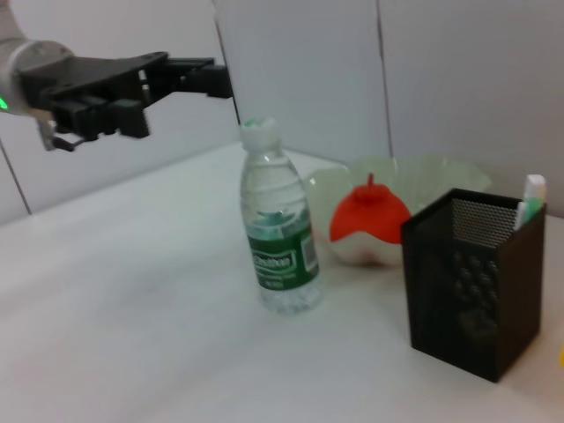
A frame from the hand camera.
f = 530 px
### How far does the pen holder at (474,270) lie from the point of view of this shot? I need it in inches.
13.7 in.

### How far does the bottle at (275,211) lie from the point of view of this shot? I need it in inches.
17.7 in.

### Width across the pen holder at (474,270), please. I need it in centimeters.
9.6 cm.

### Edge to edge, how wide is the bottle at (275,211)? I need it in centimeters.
5.6 cm.

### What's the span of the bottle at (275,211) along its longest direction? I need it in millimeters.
178 mm.

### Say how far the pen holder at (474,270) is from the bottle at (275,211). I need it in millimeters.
171 mm.

